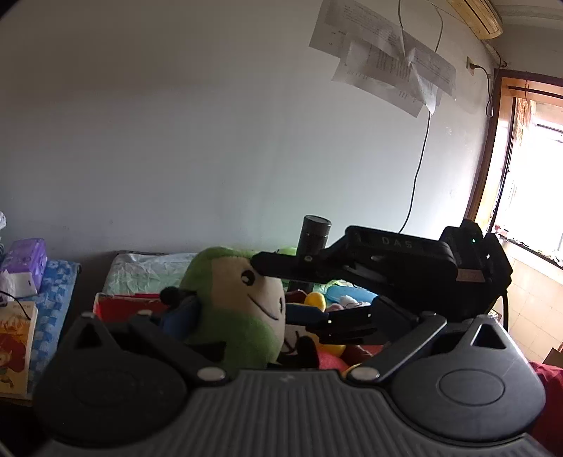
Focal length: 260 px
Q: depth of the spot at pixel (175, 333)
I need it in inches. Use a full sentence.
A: The spot at pixel (175, 333) sits 4 inches from the camera.
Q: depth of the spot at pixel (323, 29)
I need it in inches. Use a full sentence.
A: The spot at pixel (323, 29) sits 17 inches from the camera.
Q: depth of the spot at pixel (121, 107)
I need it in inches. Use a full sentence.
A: The spot at pixel (121, 107) sits 19 inches from the camera.
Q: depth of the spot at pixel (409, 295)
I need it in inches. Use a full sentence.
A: The spot at pixel (409, 295) sits 7 inches from the camera.
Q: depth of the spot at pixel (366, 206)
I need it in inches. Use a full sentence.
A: The spot at pixel (366, 206) sits 37 inches from the camera.
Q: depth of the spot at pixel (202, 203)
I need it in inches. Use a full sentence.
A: The spot at pixel (202, 203) sits 26 inches from the camera.
